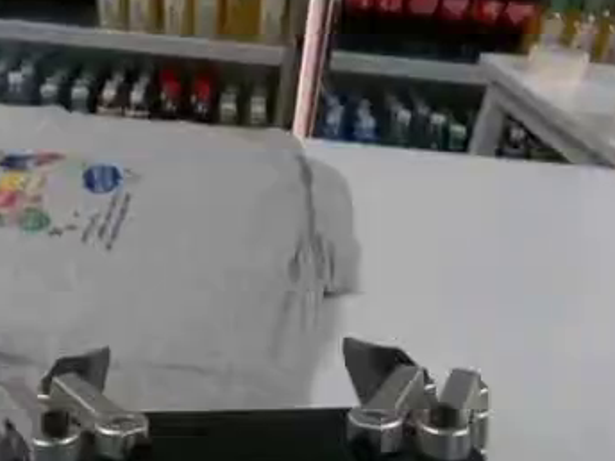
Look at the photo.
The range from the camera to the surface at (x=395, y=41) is 1.4 m.
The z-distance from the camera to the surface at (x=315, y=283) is 0.4 m.
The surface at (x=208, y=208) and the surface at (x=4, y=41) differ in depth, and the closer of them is the surface at (x=208, y=208).
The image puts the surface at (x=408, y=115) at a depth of 1.5 m.
